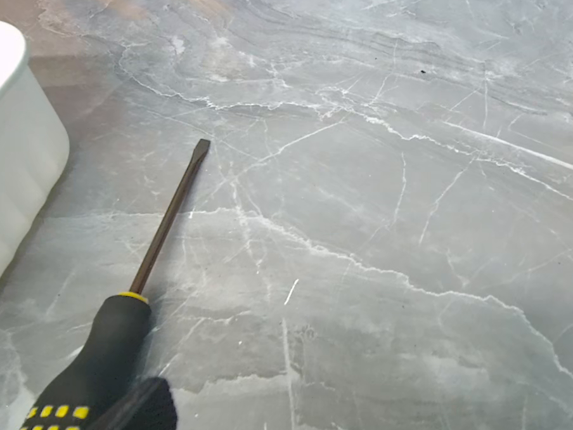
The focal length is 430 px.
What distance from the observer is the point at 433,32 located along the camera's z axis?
29.2cm

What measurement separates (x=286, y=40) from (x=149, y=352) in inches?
8.47

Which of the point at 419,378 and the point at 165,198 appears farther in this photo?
the point at 165,198

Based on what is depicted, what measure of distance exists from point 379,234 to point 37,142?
0.568ft

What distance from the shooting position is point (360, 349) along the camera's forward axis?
180 mm

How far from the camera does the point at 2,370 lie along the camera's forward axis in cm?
21.4

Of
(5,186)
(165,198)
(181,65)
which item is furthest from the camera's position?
(181,65)

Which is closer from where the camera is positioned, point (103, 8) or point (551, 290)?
point (551, 290)

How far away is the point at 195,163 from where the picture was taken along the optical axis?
0.838 ft

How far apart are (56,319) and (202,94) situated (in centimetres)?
14.3

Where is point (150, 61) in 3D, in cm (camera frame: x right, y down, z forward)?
(-9.3, -10.5, 33.2)

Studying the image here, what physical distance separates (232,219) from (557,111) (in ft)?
0.644

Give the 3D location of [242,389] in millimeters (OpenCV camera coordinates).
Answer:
(-14, 62, 185)

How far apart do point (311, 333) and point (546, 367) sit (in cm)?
9.6

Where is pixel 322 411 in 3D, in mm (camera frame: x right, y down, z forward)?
(15, 68, 172)

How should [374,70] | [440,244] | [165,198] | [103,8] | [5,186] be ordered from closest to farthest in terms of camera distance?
1. [440,244]
2. [5,186]
3. [165,198]
4. [374,70]
5. [103,8]

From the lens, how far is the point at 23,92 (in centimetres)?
23.4

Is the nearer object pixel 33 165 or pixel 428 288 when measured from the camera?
pixel 428 288

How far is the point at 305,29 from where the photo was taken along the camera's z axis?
323 millimetres

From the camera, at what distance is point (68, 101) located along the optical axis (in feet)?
1.050

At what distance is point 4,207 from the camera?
0.755 ft

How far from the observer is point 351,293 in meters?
0.194

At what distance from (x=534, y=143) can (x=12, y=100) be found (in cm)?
25.9
